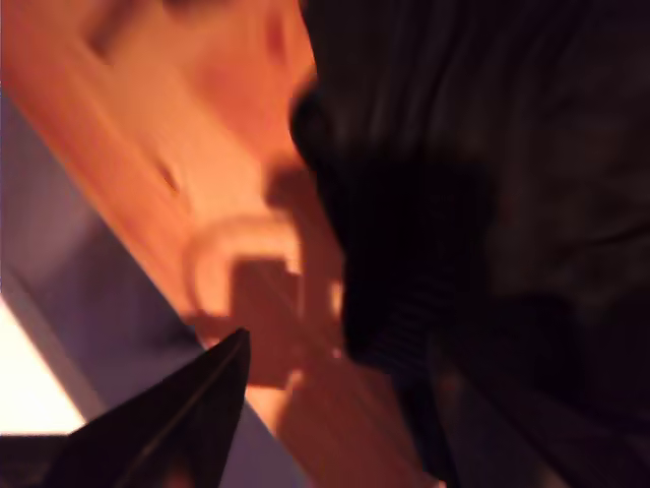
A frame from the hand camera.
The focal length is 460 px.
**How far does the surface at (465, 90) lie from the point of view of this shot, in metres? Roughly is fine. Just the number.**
0.23

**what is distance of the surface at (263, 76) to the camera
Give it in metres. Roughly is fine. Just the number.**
0.27

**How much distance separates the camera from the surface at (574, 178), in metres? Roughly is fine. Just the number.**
0.22

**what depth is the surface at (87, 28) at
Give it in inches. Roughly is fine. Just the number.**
12

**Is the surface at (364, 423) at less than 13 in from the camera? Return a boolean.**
true

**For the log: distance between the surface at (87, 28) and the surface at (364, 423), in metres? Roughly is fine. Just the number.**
0.30

